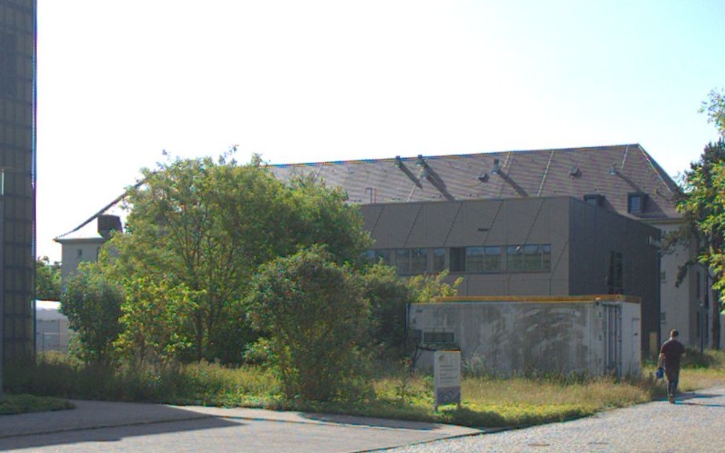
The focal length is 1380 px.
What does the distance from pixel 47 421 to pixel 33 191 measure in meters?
15.3

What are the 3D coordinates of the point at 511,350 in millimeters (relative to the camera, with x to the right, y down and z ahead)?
(4399, 3457, 40505)

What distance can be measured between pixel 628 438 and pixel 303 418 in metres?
5.98

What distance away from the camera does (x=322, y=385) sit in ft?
93.3

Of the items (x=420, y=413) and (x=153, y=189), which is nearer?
(x=420, y=413)

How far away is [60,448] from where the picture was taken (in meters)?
17.9

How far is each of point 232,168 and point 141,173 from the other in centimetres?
307

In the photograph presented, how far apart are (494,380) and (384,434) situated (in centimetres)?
1608

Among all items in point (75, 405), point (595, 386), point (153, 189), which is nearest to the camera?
point (75, 405)

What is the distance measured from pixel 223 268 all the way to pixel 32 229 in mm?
8898

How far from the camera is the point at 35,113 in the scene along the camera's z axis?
36.8 m

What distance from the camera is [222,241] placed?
43428 millimetres

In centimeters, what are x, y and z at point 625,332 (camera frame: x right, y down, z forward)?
(800, 309, 4199)

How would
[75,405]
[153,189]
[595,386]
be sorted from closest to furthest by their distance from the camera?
[75,405] → [595,386] → [153,189]

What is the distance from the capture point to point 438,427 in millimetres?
24043

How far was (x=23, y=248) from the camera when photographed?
3610cm

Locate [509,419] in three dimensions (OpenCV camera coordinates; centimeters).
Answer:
(279, 347, 2590)

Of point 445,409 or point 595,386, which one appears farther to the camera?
point 595,386

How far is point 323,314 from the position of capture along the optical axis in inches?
1084

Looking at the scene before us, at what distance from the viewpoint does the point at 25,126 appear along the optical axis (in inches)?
1430

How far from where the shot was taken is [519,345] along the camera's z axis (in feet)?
133

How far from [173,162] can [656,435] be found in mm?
24802
